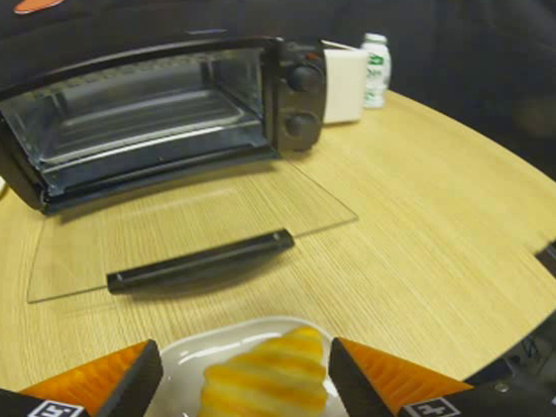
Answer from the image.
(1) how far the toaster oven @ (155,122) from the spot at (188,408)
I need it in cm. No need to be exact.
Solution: 34cm
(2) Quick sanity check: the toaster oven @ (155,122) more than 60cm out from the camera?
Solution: no
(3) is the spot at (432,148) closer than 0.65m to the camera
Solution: yes
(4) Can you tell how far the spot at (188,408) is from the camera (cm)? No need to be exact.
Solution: 18cm
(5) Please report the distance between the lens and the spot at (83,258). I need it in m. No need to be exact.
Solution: 0.28m
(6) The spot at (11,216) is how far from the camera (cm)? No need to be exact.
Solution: 34cm
